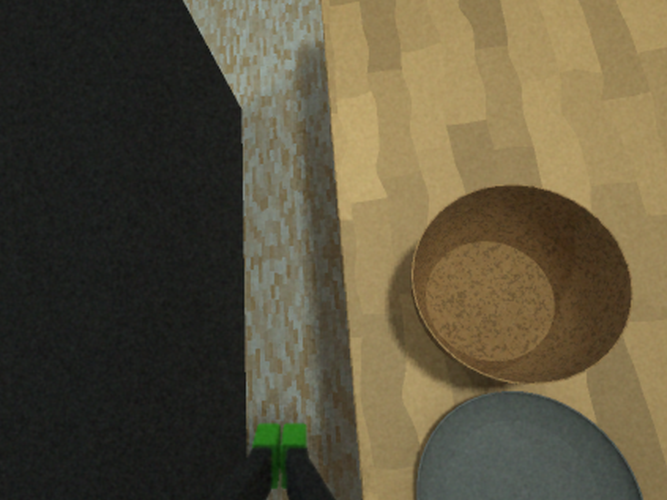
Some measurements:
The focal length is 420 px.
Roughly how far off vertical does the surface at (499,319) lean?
about 90°
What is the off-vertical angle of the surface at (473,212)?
about 9°
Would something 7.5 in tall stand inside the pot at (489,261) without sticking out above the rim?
no
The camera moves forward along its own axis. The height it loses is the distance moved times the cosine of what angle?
about 18°
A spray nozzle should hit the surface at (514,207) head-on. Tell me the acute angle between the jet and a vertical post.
about 83°
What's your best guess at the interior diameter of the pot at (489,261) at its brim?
about 6.7 in
